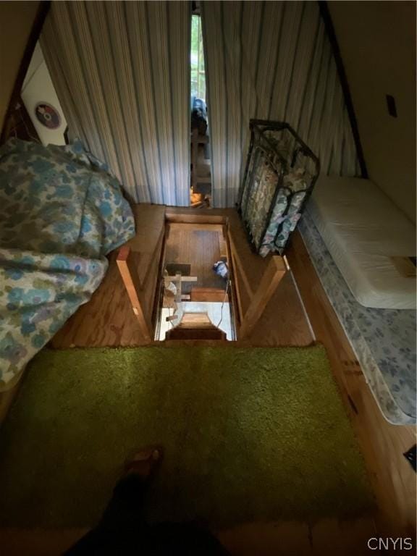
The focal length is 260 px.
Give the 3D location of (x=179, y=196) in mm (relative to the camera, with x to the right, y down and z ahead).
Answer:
(-278, -771, 2434)

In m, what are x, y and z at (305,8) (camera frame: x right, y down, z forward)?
(0.61, -1.69, 1.61)

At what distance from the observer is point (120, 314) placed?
1658 millimetres

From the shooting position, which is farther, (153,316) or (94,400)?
(153,316)

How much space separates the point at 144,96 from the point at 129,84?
113 millimetres

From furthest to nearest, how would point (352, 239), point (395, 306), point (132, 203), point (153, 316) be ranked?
1. point (132, 203)
2. point (153, 316)
3. point (352, 239)
4. point (395, 306)

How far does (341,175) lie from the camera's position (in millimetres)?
2225

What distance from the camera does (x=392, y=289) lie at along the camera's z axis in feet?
4.05

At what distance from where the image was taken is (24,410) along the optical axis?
49.3 inches

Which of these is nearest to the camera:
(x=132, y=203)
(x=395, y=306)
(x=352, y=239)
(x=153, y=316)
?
(x=395, y=306)

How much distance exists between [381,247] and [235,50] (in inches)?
61.9

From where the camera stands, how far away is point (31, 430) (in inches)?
47.4

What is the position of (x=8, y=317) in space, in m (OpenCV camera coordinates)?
(-0.95, 0.19, 1.21)

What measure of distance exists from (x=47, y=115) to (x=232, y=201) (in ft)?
7.31

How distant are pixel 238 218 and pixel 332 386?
159cm

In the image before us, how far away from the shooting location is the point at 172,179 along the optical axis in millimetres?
2309

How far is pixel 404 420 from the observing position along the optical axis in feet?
3.33

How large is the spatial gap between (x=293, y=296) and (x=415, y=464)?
1034 millimetres

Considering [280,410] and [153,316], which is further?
[153,316]

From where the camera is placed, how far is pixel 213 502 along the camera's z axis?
1072 mm

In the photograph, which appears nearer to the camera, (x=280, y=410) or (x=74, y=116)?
(x=280, y=410)

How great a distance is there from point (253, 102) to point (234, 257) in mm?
1170

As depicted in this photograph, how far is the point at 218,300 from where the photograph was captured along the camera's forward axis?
3344mm
